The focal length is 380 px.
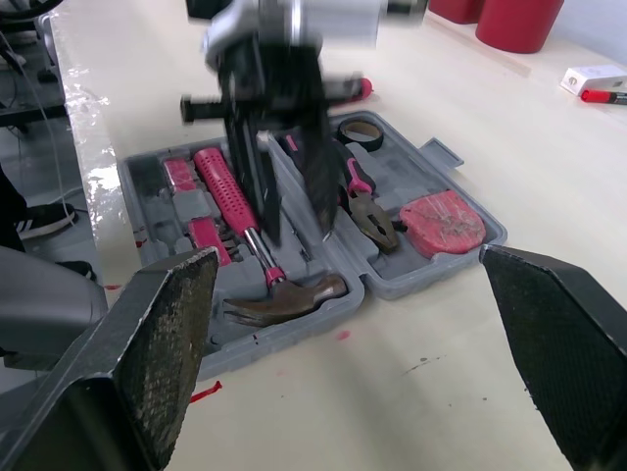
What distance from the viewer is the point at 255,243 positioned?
26.2 cm

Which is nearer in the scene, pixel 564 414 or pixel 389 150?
pixel 564 414

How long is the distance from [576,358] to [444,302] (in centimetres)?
19.4

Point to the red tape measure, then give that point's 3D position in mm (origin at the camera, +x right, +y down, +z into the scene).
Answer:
(441, 223), at (93, -8, 281)

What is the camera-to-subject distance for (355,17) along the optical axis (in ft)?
0.484

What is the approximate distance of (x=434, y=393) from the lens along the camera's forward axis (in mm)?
215

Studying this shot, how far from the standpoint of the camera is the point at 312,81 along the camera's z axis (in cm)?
19.5

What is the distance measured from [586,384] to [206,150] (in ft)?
1.014

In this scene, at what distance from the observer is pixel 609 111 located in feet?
1.574

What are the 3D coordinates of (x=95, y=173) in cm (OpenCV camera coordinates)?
(-18.6, -5.2, 32.5)

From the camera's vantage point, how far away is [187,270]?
0.082 meters

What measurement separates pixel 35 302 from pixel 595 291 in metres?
0.430

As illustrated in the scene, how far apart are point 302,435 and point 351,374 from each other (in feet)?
0.140

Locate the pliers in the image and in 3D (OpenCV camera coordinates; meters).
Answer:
[368, 211], at (0.041, -0.017, 0.287)

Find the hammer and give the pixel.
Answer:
(284, 293)

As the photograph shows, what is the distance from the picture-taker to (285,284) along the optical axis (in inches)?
9.35

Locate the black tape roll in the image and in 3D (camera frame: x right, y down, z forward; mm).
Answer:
[359,130], at (43, -100, 367)

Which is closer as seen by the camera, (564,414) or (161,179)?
(564,414)

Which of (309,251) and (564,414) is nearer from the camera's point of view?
(564,414)

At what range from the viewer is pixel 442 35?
61.7 centimetres

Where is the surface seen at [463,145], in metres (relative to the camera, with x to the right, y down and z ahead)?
(0.152, -0.090, 0.388)
